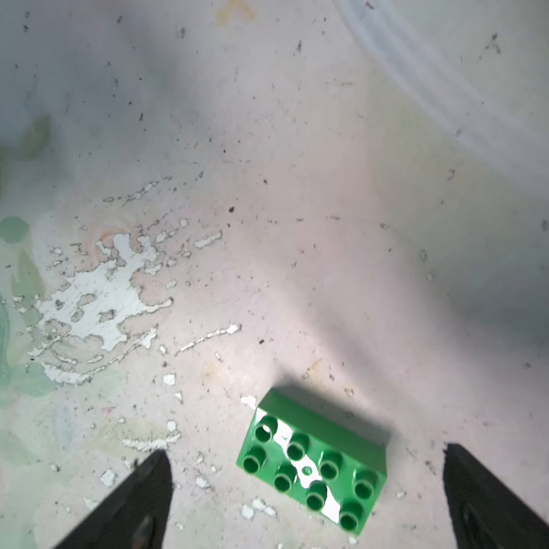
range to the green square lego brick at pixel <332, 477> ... 13.7 cm
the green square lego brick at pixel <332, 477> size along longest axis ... 6.2 cm
